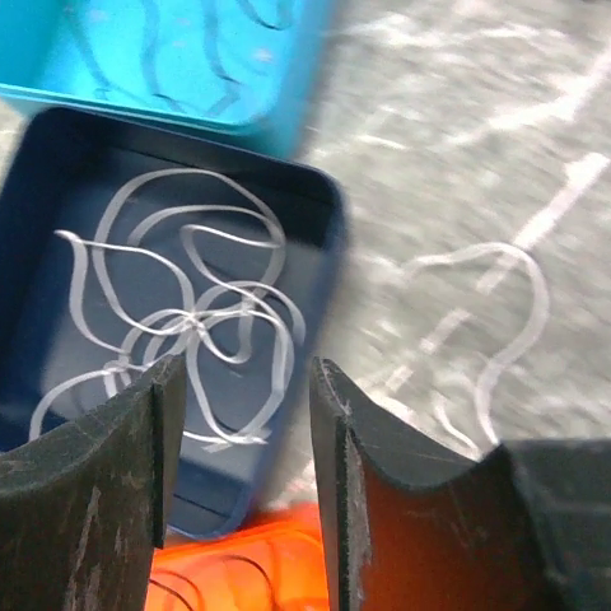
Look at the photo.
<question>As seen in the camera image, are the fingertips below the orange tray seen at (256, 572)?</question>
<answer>No</answer>
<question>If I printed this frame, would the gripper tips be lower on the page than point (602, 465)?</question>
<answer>No</answer>
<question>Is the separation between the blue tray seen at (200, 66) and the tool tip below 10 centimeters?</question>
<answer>No</answer>
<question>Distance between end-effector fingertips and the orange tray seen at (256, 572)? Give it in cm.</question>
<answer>About 18.9 centimeters</answer>
